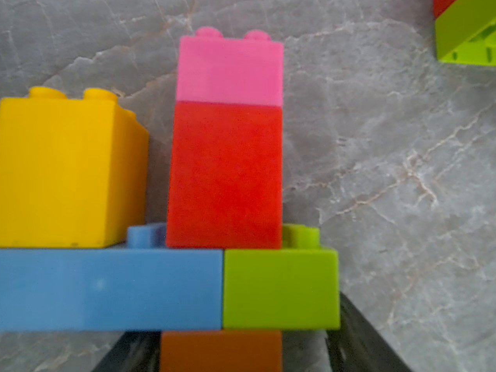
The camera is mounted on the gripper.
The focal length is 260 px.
In its own frame, the gripper should go toward the pink brick near (227, 71) by 1 cm left and 8 cm up.
Along the gripper's pointing direction, the pink brick near (227, 71) lies ahead of the fingertips by 2 cm.
